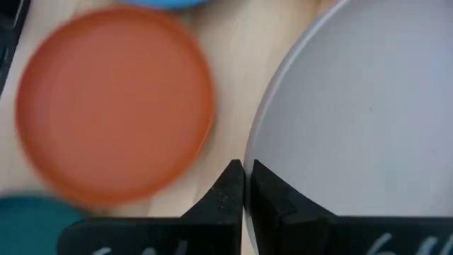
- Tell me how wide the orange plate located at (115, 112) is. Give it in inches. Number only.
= 8.0
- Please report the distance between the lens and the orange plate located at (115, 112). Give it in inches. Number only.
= 9.7
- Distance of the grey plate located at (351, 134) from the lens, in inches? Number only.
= 5.0
